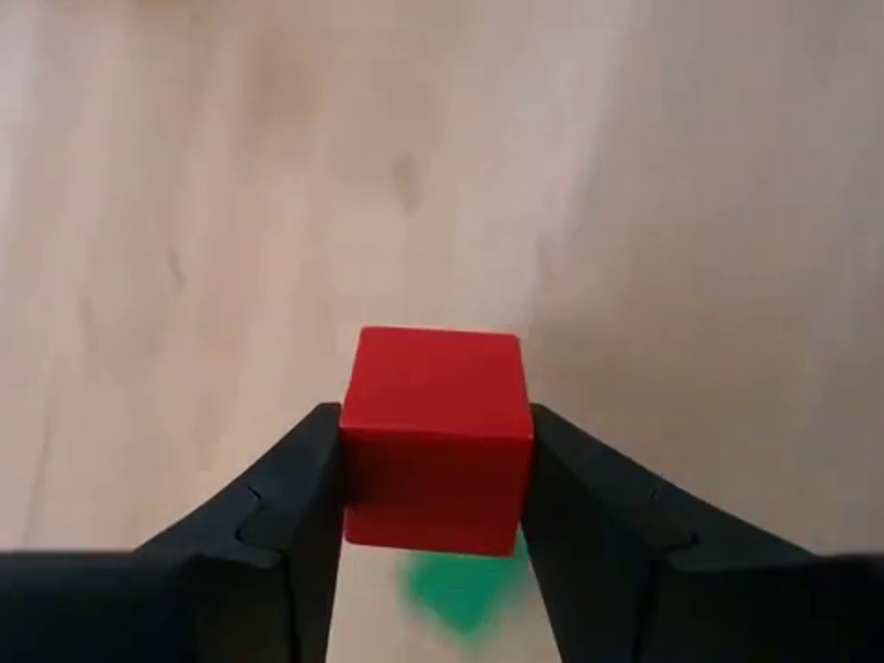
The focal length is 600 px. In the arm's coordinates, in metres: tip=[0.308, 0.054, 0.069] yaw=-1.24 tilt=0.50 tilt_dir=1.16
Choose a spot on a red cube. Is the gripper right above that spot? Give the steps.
Red cube: pixel (435, 439)
Going straight down, the gripper lands at: (426, 441)
Offset right in the image ≈ 0.008 m
Offset up in the image ≈ 0.004 m
Image right, in the arm's axes = (cos(yaw), sin(yaw)) = (cos(-1.24), sin(-1.24)) = (0.325, -0.946)
Image up, in the arm's axes = (-sin(yaw), cos(yaw)) = (0.946, 0.325)
Move = offset right × image right + offset up × image up = 0.008 × (0.325, -0.946) + 0.004 × (0.946, 0.325) = (0.006, -0.006) m
Goal = tip + move = (0.308, 0.054) + (0.006, -0.006) = (0.314, 0.048) m
Distance to move = √(0.006² + (-0.006)²) = 0.008 m
Lined up (within 0.02 m)? 0.008 < 0.02, so yes
